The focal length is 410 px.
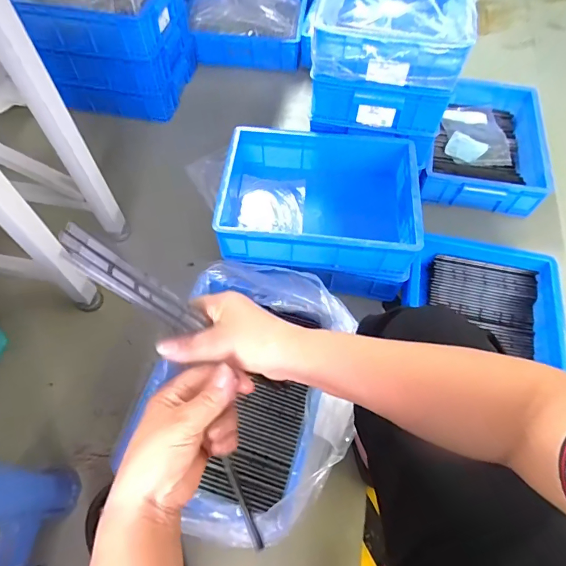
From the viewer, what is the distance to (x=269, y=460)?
2.370ft

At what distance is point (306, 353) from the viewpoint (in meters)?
0.36

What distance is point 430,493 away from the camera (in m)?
0.41

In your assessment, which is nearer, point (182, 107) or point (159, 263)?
point (159, 263)

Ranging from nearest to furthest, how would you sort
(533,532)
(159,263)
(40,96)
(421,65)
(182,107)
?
(533,532) → (40,96) → (421,65) → (159,263) → (182,107)

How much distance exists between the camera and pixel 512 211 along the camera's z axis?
3.769 ft

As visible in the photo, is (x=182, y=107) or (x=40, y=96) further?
(x=182, y=107)

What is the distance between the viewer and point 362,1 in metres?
1.07

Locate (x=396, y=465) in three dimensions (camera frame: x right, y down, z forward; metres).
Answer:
(0.119, 0.191, 0.432)

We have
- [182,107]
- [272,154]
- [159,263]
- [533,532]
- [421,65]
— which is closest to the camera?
[533,532]

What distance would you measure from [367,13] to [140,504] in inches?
44.79

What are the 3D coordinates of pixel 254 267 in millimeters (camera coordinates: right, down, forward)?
(-59, -31, 858)

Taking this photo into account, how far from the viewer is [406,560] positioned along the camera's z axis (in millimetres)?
416

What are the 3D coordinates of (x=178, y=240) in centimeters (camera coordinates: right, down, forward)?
(-45.0, -18.2, 176.5)

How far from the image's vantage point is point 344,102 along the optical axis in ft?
3.06

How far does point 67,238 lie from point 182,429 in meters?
0.17

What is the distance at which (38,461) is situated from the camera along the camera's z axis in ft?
2.73

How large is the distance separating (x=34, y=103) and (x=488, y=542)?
0.89 m

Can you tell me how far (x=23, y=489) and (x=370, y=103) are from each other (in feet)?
3.30

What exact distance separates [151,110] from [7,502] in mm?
1079

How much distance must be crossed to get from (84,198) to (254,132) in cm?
41.2

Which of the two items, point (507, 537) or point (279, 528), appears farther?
point (279, 528)

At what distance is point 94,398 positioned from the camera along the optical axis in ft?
2.88
